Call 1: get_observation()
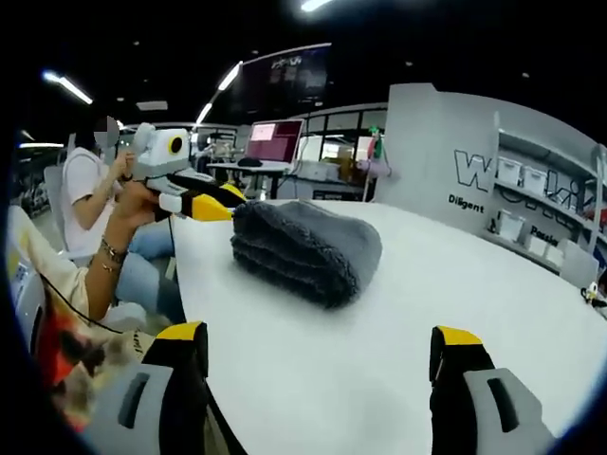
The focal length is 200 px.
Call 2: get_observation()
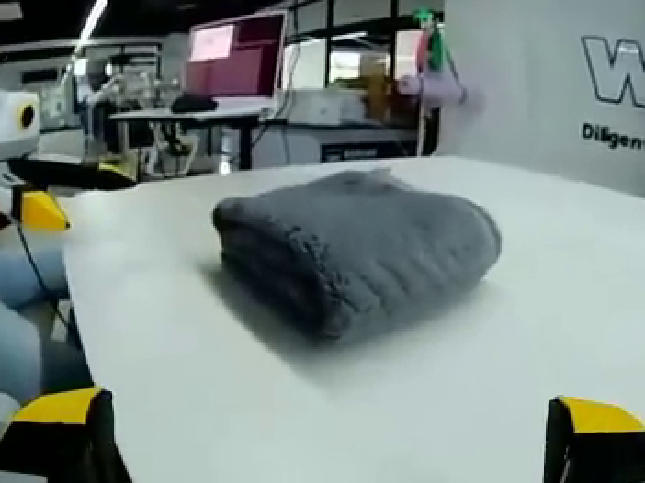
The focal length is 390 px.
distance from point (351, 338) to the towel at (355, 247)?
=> ~6.0 cm
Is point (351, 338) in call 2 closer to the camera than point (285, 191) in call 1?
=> Yes
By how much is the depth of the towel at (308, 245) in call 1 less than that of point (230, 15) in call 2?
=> 70.9 cm
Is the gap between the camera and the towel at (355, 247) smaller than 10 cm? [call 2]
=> No
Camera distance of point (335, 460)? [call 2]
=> ~14.9 cm
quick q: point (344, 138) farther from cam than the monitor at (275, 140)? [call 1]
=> Yes
